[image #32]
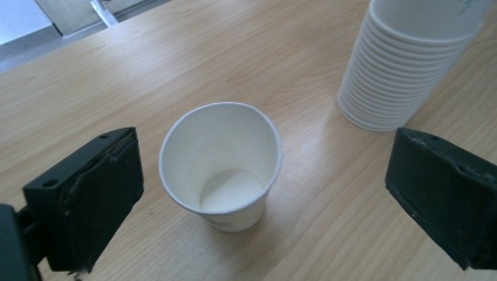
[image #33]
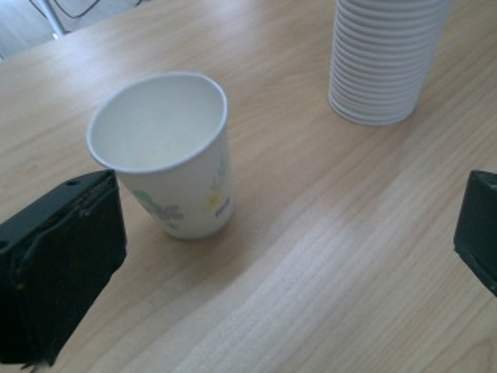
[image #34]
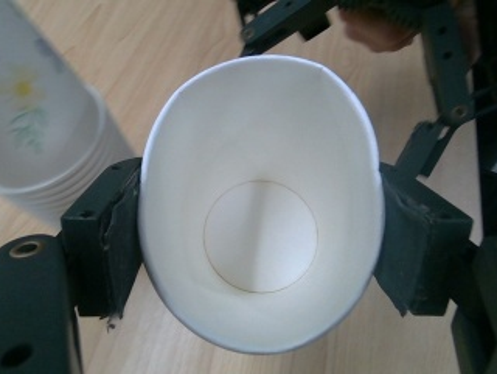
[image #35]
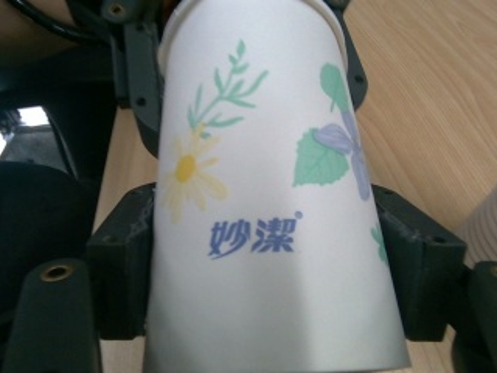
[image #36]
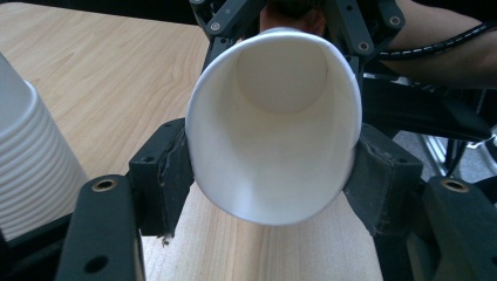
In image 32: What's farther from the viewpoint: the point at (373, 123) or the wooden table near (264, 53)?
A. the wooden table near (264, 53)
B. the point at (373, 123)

A

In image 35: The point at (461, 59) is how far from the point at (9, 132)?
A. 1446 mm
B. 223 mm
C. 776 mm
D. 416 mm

A

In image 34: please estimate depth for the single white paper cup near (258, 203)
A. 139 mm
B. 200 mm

A

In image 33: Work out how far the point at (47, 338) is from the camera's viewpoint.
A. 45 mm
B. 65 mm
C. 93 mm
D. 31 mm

B

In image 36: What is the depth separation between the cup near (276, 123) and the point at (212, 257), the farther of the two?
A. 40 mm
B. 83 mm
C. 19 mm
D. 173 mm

A

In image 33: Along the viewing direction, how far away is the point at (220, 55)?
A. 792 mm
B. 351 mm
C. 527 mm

B

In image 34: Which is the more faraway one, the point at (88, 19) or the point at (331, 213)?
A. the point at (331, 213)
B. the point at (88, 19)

B

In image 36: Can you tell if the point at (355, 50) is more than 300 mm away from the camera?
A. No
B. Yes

A

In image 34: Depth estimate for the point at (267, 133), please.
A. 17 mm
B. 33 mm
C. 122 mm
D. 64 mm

C

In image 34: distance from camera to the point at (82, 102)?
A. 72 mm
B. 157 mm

B

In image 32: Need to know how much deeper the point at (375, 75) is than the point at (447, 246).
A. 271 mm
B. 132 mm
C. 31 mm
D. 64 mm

B

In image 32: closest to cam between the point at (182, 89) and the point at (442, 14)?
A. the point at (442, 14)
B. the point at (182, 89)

A

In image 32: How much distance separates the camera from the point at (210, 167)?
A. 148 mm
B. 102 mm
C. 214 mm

C

